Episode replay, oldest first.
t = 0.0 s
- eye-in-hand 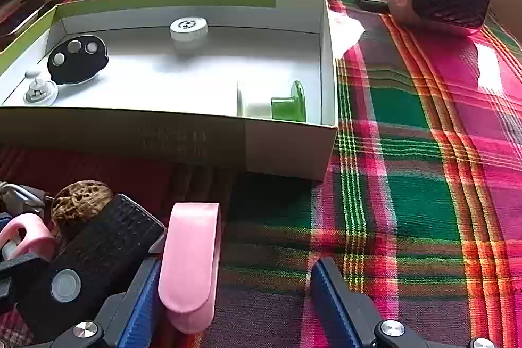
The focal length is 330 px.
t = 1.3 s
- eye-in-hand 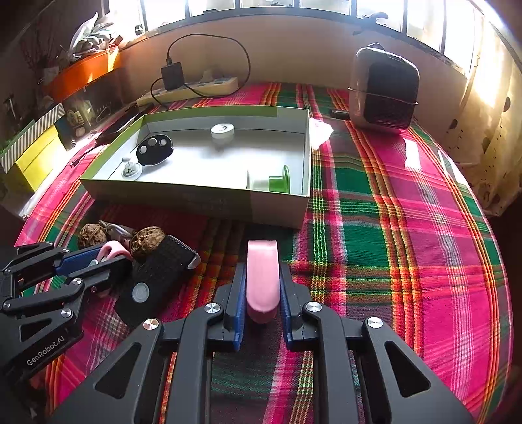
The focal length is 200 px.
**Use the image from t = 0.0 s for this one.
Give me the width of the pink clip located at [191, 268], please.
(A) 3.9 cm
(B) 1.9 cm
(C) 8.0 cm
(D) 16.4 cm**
B

